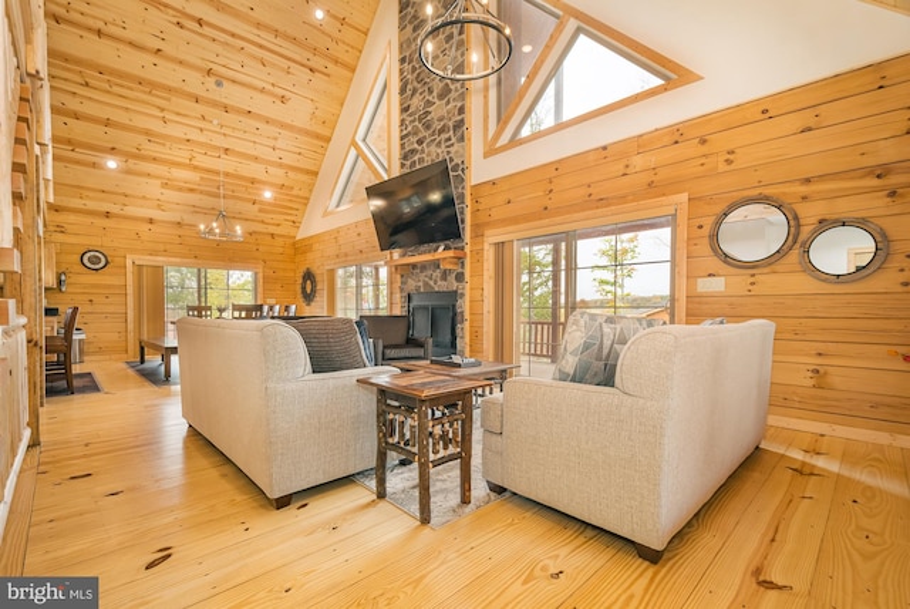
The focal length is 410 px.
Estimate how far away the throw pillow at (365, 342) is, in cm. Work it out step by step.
Endpoints: (360, 319), (374, 365)
Physical size: about 32.4 cm
Apparent size = sqrt((374 - 360)^2 + (365 - 319)^2) = 48 px
Distance from the camera = focal length * physical size / apparent size = 410 * 32.4 / 48 = 276.8 cm
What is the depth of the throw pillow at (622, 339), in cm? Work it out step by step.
Endpoints: (660, 318), (603, 385)
Physical size: about 37.2 cm
Apparent size = sqrt((660 - 603)^2 + (385 - 318)^2) = 88 px
Distance from the camera = focal length * physical size / apparent size = 410 * 37.2 / 88 = 173.3 cm
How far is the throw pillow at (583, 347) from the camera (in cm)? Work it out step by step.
Endpoints: (593, 312), (577, 382)
Physical size: about 31.4 cm
Apparent size = sqrt((593 - 577)^2 + (382 - 312)^2) = 72 px
Distance from the camera = focal length * physical size / apparent size = 410 * 31.4 / 72 = 178.8 cm
